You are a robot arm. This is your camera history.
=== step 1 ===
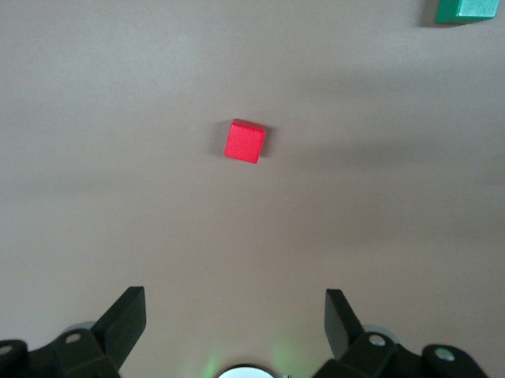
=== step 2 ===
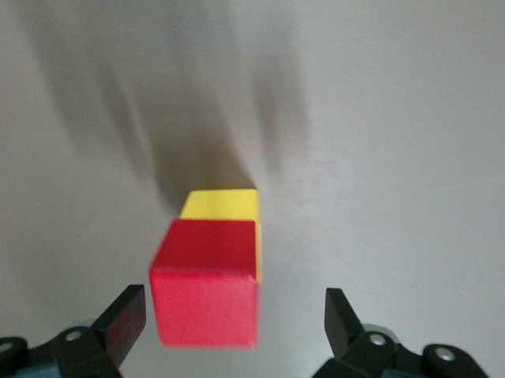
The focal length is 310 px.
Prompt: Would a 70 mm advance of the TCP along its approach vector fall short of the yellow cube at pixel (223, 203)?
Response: No.

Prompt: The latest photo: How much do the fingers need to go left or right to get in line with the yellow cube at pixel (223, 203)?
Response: Left 10 mm.

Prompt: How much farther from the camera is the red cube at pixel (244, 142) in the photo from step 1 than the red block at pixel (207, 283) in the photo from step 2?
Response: 307 mm.

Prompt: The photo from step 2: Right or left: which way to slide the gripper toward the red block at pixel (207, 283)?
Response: Left.

